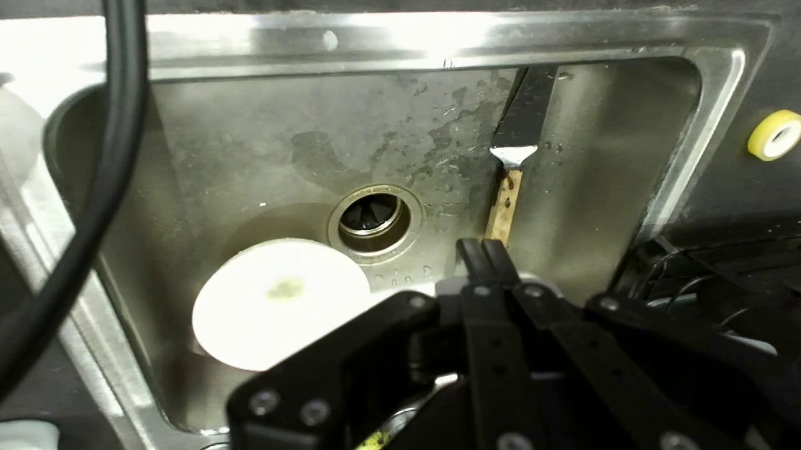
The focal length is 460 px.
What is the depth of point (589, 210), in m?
0.525
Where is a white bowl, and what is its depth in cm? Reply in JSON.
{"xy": [281, 306], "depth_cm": 50.8}
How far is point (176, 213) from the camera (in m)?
0.435
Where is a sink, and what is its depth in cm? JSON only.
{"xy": [375, 37], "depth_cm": 26.4}
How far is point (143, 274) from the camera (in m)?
0.396
